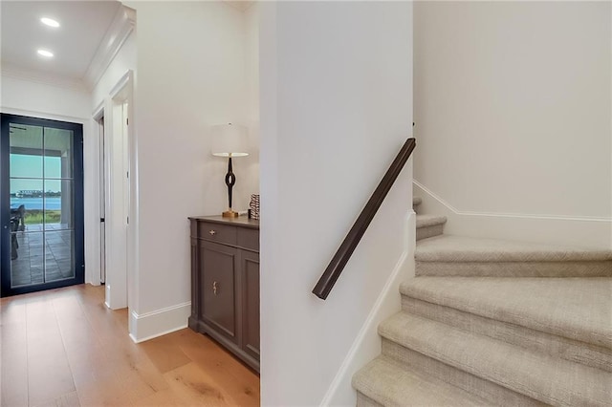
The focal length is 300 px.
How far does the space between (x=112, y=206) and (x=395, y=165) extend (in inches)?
116

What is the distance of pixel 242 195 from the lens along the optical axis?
9.95ft

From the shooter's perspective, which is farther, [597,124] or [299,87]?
[597,124]

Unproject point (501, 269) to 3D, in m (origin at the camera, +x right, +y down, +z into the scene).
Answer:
(1.18, 0.40, 1.78)

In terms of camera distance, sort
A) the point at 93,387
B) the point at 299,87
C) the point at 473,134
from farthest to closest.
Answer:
1. the point at 473,134
2. the point at 93,387
3. the point at 299,87

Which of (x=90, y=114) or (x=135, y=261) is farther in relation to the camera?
(x=90, y=114)

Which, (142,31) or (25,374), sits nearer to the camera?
(25,374)

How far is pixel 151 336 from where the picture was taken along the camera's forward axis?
2.41m

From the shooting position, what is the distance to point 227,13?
2.87m

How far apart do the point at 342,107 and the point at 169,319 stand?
227 cm

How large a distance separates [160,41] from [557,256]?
10.7ft

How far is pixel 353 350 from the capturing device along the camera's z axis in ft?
4.82

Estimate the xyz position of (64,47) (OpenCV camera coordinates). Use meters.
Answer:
(-2.61, -1.69, 3.20)

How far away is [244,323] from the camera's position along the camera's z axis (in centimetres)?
202

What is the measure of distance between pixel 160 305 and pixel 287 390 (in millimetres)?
1702

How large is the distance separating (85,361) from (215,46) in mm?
2792

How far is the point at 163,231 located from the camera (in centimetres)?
252

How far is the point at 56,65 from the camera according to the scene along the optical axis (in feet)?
11.8

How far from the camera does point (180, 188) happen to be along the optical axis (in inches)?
102

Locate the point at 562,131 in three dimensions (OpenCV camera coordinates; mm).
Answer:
(1734, -488, 1999)

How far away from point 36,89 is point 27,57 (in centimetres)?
48

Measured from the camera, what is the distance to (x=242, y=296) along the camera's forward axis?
6.62 feet

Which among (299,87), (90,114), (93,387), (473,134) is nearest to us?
(299,87)
